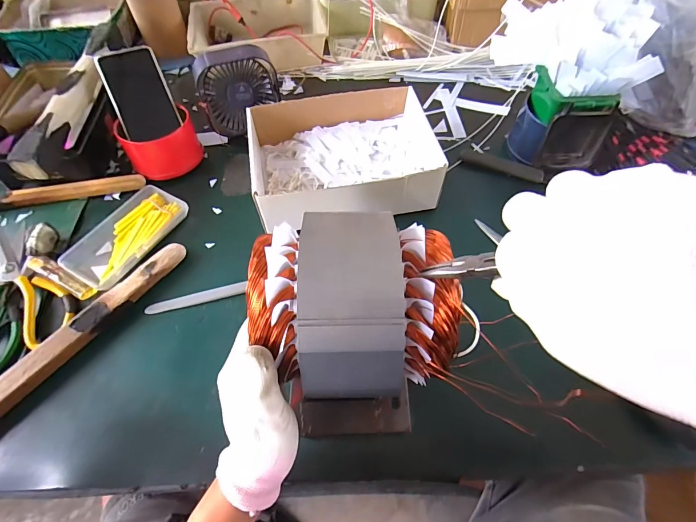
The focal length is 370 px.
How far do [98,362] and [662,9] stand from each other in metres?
0.838

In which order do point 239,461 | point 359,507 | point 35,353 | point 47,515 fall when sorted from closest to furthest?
point 239,461
point 35,353
point 359,507
point 47,515

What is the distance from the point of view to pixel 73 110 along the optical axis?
50.7 cm

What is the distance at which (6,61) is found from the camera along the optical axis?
2.250 ft

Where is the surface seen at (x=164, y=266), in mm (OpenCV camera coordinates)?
(-232, 7, 465)

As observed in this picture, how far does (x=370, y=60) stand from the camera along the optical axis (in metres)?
0.684

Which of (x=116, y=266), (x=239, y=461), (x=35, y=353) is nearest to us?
(x=239, y=461)

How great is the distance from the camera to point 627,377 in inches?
6.04

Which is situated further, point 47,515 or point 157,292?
point 47,515

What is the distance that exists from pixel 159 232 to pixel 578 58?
1.892 feet

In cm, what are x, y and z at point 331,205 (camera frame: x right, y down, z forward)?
(-2.1, -6.8, 45.3)

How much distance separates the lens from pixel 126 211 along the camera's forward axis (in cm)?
51.5

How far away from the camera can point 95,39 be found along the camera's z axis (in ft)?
1.938

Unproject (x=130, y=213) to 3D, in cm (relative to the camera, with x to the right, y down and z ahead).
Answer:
(-30.2, -6.6, 50.9)

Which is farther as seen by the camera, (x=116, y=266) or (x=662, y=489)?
(x=662, y=489)

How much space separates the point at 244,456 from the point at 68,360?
0.282 m

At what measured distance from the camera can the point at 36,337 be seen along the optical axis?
1.390 ft

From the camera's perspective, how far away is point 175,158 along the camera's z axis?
1.798 feet

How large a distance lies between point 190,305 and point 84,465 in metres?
0.186

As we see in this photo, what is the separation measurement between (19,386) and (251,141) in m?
0.371

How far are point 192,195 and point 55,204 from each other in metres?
0.198

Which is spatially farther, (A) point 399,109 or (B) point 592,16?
(A) point 399,109

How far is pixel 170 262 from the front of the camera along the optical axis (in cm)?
47.0
